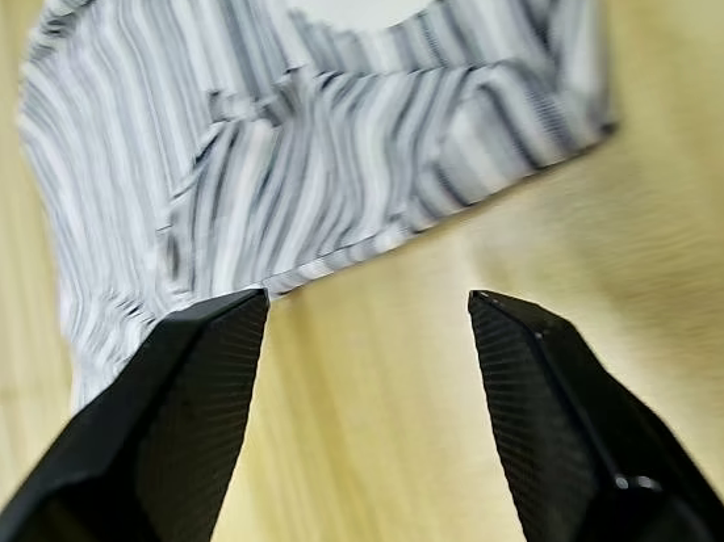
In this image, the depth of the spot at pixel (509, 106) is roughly 10.8 cm.
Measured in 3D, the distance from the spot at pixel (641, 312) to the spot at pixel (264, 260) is 14.4 cm.
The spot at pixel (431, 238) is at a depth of 13.3 cm.
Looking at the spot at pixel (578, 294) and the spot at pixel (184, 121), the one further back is the spot at pixel (184, 121).
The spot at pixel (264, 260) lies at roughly 18.4 cm from the camera.
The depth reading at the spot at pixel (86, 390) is 33.3 cm.
